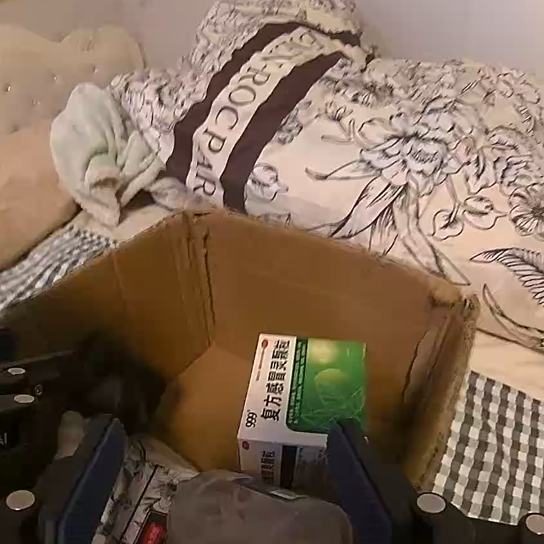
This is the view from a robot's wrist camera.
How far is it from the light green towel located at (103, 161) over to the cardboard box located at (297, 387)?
Approximately 52.8 cm.

